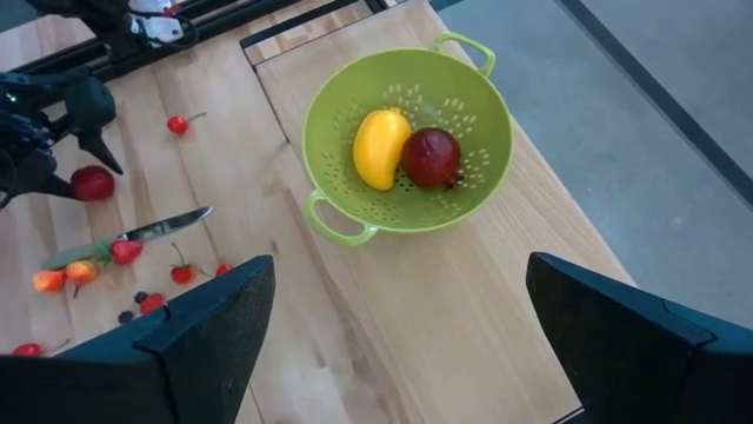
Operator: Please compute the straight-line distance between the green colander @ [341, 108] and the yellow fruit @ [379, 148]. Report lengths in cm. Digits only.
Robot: 4.9
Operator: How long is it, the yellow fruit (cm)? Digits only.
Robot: 6.5
